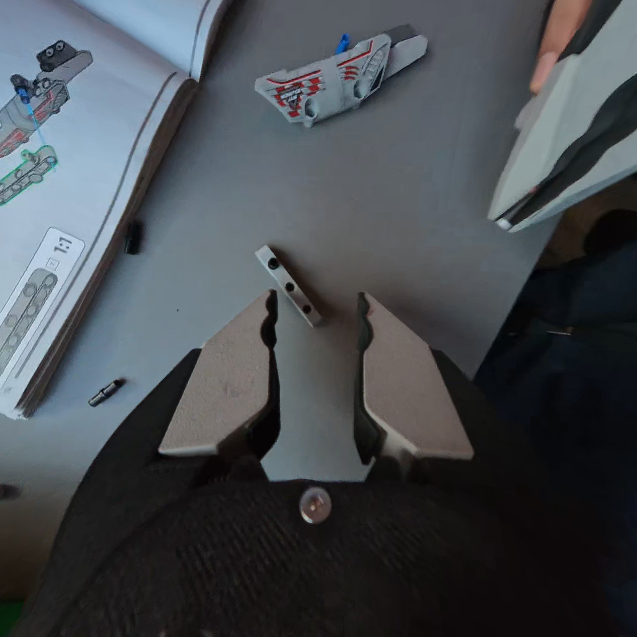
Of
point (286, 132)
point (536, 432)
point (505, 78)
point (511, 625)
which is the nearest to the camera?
point (511, 625)

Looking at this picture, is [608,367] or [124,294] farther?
[608,367]

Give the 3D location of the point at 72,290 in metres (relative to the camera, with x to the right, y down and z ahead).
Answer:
(-0.121, -0.014, 0.132)

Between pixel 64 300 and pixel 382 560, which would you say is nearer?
pixel 382 560

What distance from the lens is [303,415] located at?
0.548ft

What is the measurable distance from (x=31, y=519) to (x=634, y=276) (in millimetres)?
431

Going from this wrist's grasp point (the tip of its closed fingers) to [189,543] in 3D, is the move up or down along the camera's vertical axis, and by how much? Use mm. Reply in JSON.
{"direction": "down", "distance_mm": 53}

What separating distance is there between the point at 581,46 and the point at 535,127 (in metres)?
0.03

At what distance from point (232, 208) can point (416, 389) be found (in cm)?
13.7

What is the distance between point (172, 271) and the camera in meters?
0.15

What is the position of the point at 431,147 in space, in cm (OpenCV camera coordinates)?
(7.5, -11.3, 17.6)

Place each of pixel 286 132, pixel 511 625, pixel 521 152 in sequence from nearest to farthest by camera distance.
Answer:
pixel 511 625 < pixel 521 152 < pixel 286 132

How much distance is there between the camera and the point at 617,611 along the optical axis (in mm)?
158

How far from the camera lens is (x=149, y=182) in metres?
0.14

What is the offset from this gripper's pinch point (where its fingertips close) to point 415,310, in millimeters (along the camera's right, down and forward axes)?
(66, 9, 27)

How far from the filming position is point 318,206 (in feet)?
0.53

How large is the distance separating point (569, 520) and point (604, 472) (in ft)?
0.14

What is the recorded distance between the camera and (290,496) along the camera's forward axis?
51 mm

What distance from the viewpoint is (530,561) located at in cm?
4.5

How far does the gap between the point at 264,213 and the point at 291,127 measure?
0.05 m

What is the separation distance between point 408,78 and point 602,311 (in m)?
0.23

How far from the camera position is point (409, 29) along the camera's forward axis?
0.546 feet

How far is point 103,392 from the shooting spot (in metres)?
0.14

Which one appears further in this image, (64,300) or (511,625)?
(64,300)

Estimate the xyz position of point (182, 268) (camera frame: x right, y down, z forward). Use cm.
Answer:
(-7.6, -2.8, 14.9)

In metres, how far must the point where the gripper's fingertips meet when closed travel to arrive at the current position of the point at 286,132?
0.10

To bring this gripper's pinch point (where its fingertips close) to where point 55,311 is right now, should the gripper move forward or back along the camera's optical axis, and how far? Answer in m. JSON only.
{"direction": "back", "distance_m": 0.022}
